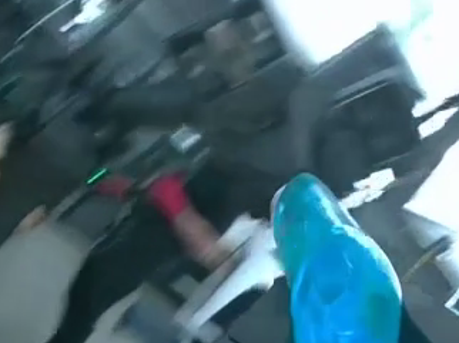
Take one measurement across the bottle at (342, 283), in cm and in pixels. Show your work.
Physical size ≈ 2.0 cm
Edges: (291, 294), (394, 274)
Size in pixels = √((394 - 291)² + (294 - 274)²) = 105 px
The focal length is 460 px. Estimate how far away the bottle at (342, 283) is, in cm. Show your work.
Depth = focal length · physical size / size in pixels = 460 · 2.0 / 105 = 8.8 cm
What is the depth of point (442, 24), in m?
2.935
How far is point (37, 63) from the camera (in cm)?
379.4
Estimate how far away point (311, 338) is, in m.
0.086
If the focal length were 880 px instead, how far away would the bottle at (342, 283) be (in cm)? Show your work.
Depth = focal length · physical size / size in pixels = 880 · 2.0 / 105 = 16.8 cm
